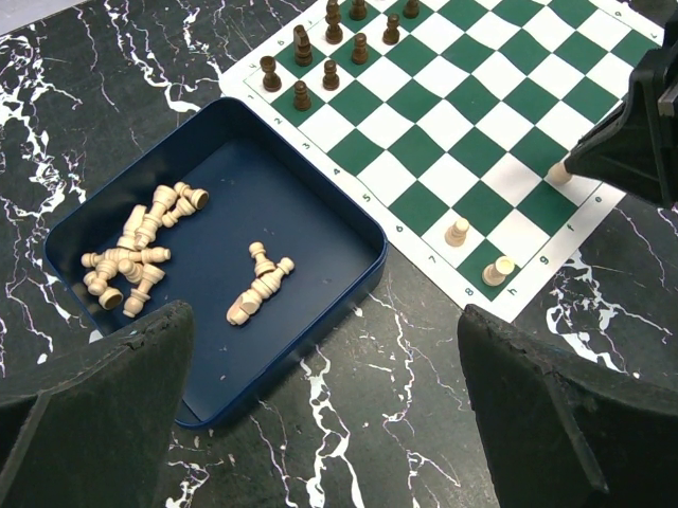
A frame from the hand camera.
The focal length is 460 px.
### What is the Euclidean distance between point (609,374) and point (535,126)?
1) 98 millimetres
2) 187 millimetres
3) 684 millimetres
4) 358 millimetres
4)

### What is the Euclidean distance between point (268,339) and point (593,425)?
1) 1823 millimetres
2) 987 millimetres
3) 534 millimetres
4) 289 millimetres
4)

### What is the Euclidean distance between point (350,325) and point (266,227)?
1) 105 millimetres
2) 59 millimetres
1)

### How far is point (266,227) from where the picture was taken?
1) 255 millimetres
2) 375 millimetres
2)

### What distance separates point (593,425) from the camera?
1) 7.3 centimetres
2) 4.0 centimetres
1)

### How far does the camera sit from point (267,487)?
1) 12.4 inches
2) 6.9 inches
1)

